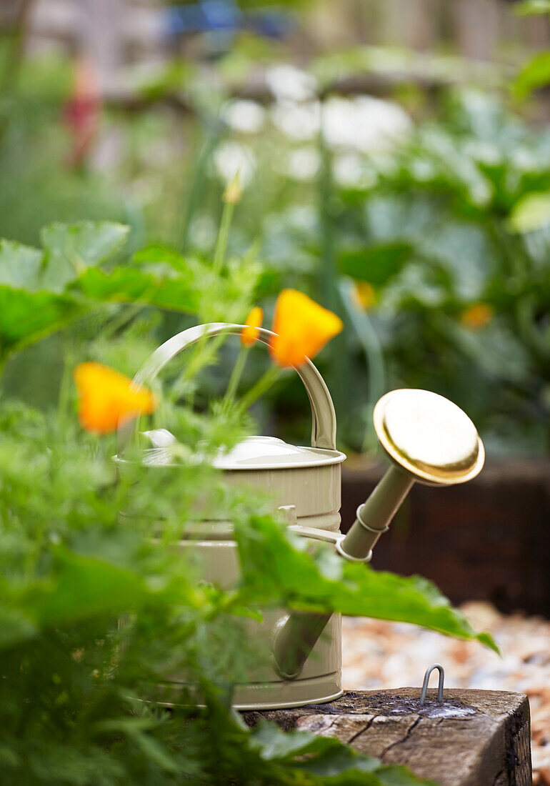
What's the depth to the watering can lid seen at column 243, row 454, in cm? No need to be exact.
111 cm

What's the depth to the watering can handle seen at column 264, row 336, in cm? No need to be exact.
116 cm

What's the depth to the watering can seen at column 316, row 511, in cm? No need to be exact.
112 cm

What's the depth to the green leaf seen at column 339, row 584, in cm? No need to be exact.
87 cm

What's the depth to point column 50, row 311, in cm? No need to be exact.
119 cm

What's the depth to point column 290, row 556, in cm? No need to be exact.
87 cm

